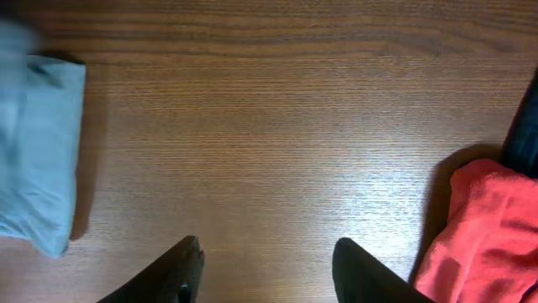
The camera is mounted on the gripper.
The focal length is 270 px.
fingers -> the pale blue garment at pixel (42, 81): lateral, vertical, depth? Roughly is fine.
left by 17cm, up by 4cm and forward by 13cm

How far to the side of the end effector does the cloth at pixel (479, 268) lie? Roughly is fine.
right by 18cm

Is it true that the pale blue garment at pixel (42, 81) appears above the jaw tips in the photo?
yes

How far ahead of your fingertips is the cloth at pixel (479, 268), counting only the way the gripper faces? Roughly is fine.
~10cm

